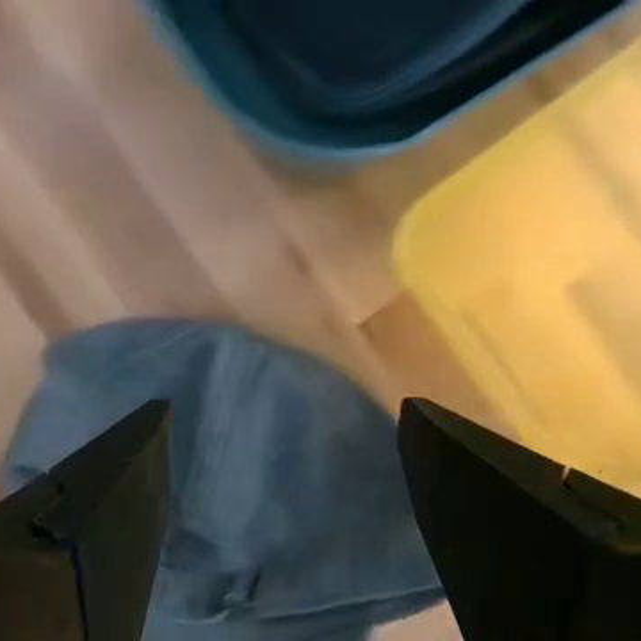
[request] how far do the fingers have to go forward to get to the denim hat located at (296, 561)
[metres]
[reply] ~0.100m
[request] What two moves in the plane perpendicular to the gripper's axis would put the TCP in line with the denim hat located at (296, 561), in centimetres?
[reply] right by 1.4cm, down by 12.8cm
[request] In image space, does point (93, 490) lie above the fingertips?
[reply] no
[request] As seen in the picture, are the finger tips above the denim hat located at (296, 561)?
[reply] yes
